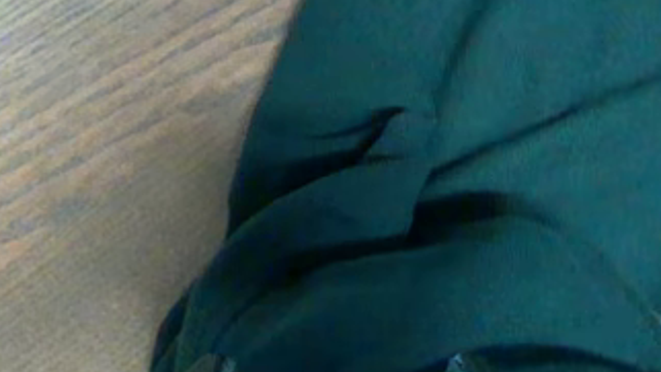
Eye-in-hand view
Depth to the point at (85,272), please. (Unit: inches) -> 11.8 inches
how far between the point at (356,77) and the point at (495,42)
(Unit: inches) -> 2.6 inches
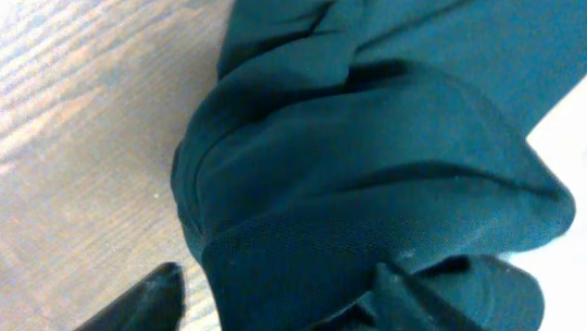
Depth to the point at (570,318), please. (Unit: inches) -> 8.2 inches
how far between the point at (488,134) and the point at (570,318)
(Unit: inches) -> 4.6 inches
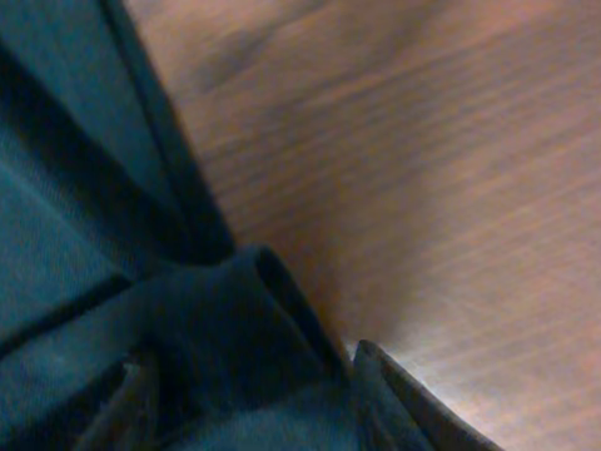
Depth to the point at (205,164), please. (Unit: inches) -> 4.1 inches
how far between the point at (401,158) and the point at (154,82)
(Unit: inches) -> 2.6 inches
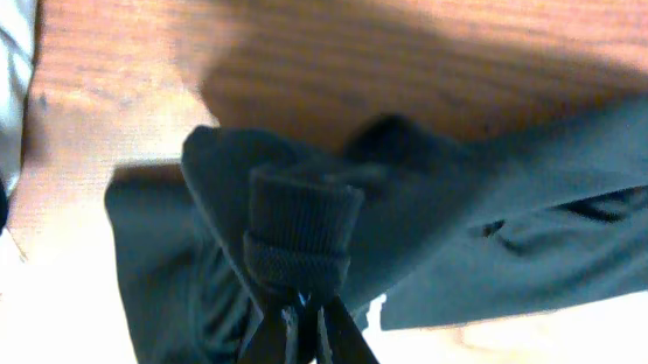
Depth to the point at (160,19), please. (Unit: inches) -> 9.6 inches
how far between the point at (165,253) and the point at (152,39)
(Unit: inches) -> 6.1 inches
